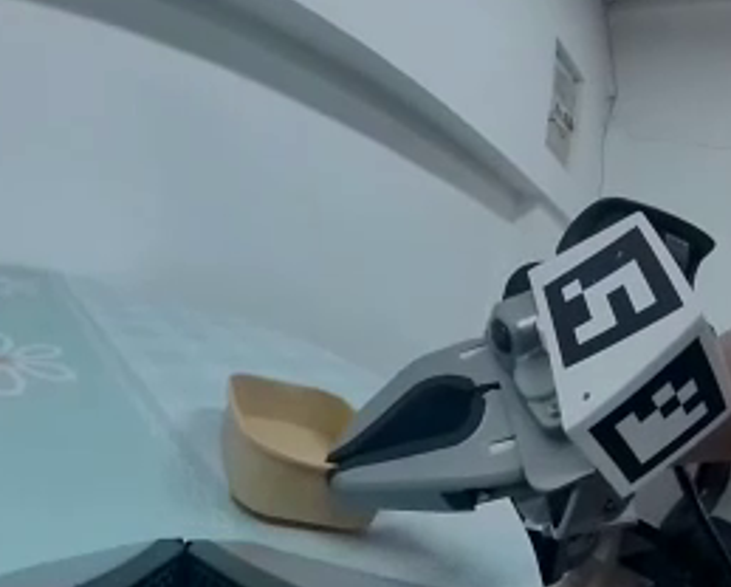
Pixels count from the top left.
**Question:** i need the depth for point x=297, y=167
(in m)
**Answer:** 1.19 m.

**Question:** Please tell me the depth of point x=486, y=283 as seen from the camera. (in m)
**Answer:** 2.19 m.

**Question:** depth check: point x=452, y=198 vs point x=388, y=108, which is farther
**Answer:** Point x=452, y=198.

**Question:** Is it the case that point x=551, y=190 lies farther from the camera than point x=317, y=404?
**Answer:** Yep

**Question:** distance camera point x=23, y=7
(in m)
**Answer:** Somewhere near 0.59 m.

